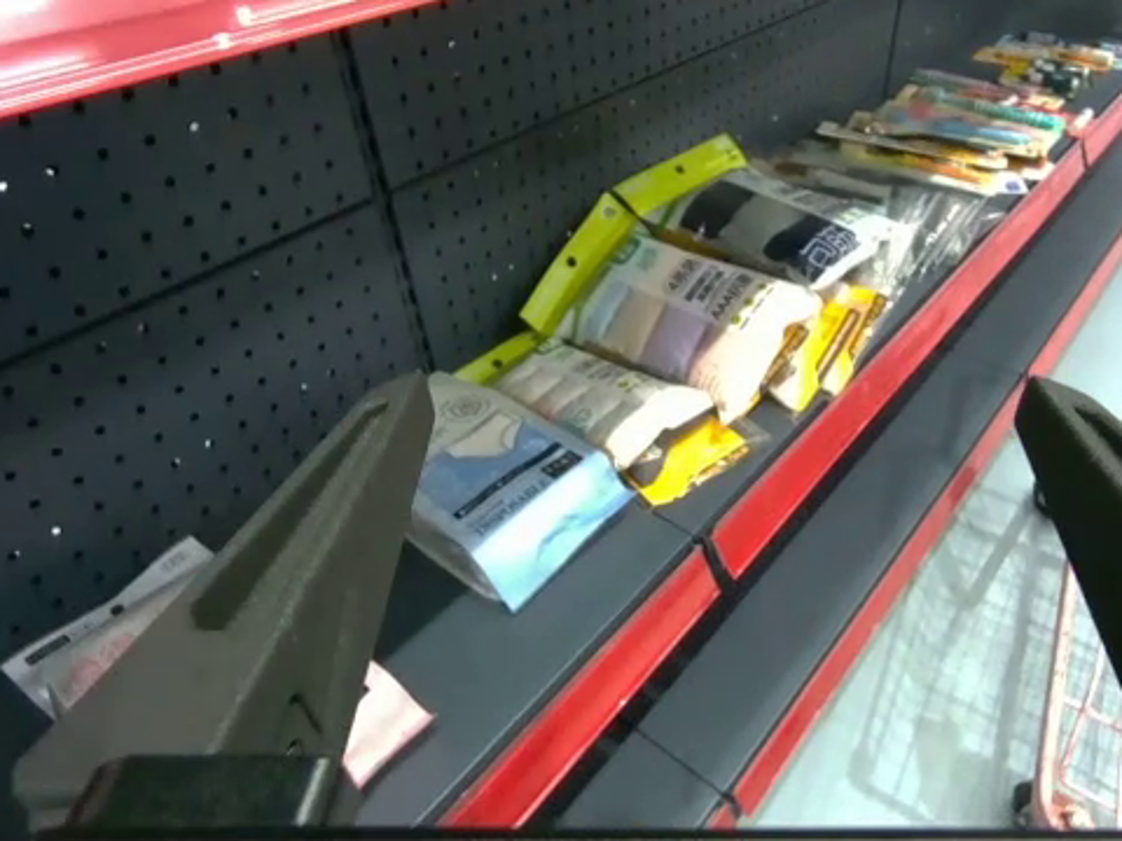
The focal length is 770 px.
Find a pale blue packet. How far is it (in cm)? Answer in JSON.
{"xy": [510, 489], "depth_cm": 51.4}
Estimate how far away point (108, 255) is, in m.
0.463
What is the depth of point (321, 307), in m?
0.585
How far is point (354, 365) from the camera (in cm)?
63.1
